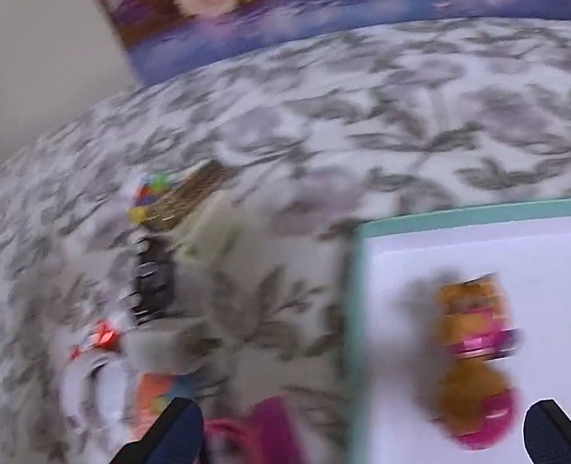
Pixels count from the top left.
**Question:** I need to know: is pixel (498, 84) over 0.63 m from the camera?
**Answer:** Nope.

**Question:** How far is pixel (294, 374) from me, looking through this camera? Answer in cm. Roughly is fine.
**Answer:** Depth: 21 cm.

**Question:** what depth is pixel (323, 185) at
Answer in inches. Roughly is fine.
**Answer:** Approximately 11 in.

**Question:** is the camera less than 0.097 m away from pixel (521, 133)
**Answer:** Nope.

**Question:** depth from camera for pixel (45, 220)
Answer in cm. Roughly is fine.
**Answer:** The camera is 44 cm from pixel (45, 220).

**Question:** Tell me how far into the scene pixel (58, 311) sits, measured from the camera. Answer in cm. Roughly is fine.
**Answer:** 33 cm.

